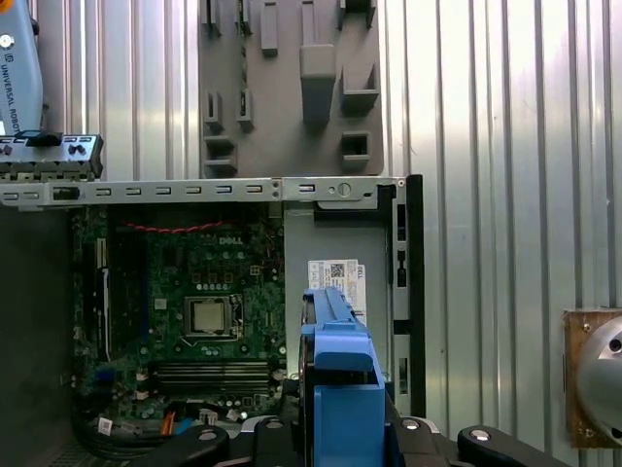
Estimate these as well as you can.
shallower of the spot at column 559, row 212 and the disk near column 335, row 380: disk near column 335, row 380
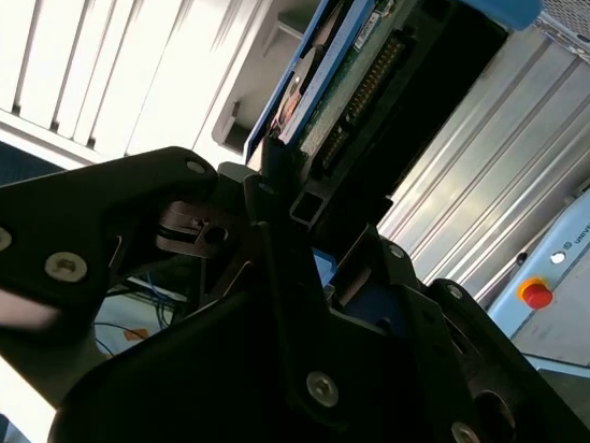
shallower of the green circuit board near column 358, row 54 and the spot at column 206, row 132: green circuit board near column 358, row 54
